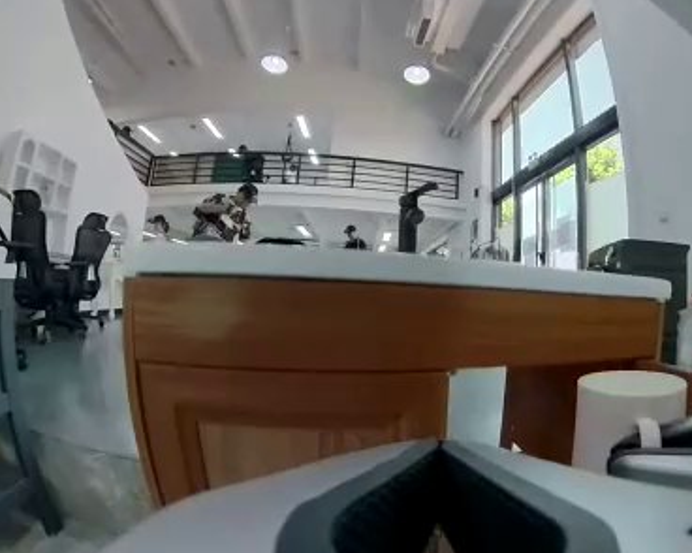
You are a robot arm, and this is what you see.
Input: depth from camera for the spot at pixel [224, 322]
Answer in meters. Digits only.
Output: 0.232
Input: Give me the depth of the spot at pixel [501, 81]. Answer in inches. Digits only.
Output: 166.9
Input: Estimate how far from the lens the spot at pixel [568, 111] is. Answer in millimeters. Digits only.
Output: 2895
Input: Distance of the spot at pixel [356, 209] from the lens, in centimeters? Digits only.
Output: 614.9
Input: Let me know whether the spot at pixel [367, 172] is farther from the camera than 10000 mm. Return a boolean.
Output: False
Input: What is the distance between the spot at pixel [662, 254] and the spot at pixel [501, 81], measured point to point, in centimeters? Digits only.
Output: 492.4
